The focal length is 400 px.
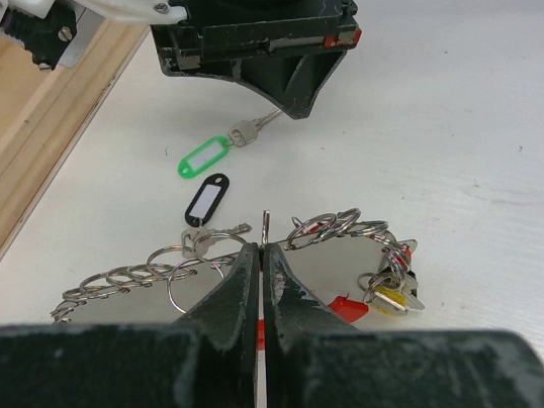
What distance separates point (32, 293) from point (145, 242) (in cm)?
9.8

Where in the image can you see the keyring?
[266,222]

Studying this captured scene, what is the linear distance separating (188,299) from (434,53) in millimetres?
268

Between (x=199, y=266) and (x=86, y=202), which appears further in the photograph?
(x=86, y=202)

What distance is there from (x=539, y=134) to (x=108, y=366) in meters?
0.29

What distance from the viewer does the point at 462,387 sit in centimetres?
3.1

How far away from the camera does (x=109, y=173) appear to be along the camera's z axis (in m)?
0.35

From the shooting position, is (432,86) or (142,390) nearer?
(142,390)

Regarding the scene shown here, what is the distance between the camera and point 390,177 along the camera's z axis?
0.876 ft

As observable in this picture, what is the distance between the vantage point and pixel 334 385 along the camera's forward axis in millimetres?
31

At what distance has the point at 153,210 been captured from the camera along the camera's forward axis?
310mm

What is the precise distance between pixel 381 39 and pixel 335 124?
98 millimetres

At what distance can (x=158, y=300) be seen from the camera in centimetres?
18.9

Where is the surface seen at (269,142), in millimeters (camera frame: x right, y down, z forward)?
(-2, -48, 312)

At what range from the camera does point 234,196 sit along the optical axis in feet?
0.97

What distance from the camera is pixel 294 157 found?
11.75 inches

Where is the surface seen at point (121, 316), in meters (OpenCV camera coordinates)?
(-0.073, 0.055, 0.190)

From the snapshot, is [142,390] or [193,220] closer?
[142,390]
